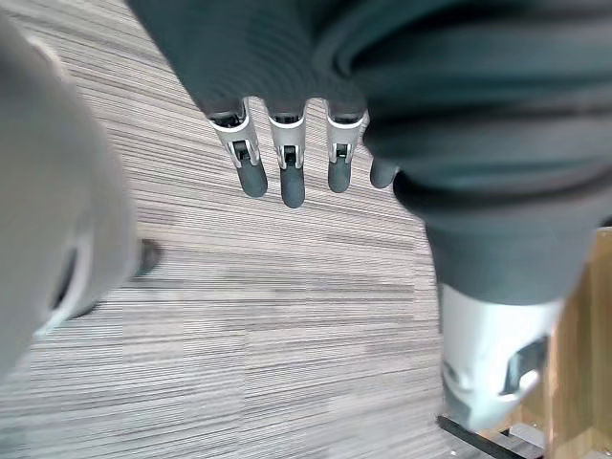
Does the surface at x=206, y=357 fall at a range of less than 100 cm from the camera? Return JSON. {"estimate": true}
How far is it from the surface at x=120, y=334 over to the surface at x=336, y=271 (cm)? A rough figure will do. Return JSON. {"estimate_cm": 41}
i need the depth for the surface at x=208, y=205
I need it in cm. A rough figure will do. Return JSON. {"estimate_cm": 52}
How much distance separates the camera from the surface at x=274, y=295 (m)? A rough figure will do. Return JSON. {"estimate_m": 0.58}
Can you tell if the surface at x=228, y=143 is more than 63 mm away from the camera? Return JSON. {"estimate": true}
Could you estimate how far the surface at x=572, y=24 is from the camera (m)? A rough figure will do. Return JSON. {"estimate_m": 0.04}
